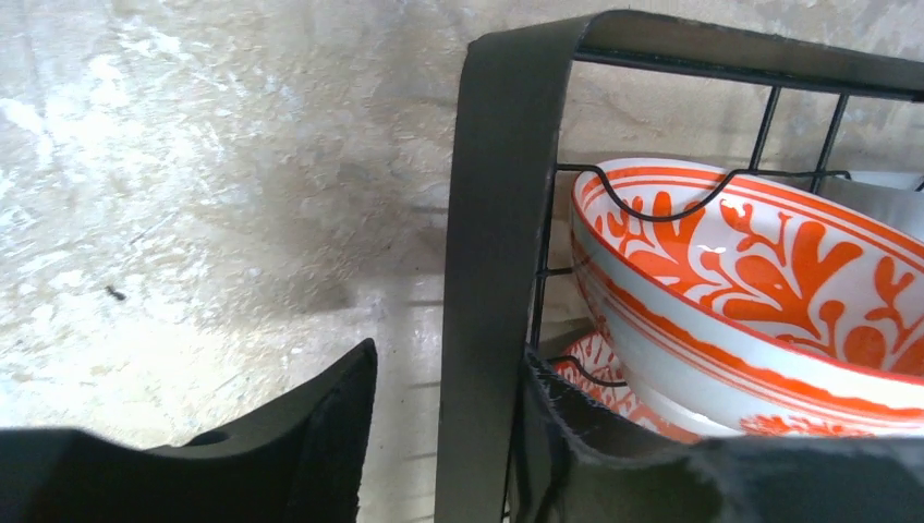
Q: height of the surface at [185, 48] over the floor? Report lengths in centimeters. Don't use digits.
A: Zero centimetres
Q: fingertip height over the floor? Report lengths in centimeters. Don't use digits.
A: Three centimetres
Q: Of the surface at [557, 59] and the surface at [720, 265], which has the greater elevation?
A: The surface at [557, 59]
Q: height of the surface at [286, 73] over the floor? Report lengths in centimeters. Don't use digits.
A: Zero centimetres
